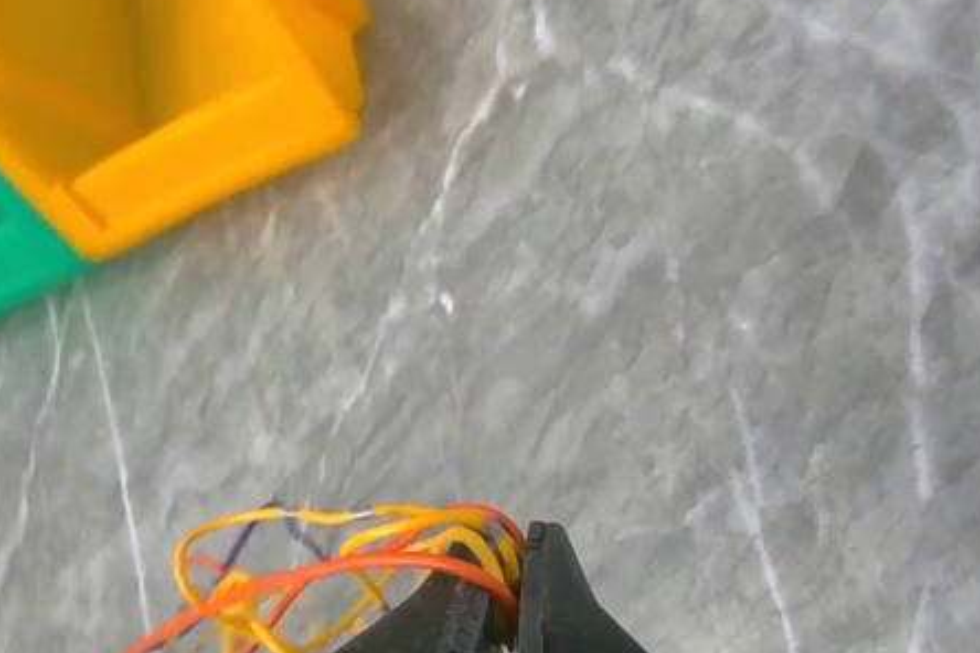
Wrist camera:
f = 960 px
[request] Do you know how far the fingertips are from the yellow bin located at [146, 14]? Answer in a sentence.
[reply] Measured at the fingertips, my distance to the yellow bin located at [146, 14] is 13.2 in.
